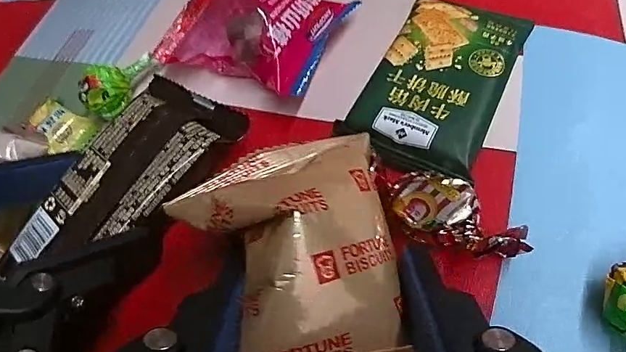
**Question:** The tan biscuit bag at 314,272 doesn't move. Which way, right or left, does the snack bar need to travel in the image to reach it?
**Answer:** right

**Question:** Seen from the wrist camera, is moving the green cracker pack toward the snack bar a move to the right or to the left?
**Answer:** left

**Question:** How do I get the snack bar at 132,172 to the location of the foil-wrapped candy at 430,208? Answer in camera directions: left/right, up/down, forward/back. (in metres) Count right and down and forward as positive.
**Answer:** [0.100, 0.009, -0.018]

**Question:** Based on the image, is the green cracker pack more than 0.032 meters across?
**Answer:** Yes.

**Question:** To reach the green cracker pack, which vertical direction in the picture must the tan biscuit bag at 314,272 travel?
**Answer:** up

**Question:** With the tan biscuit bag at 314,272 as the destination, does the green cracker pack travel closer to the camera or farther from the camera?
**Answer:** closer

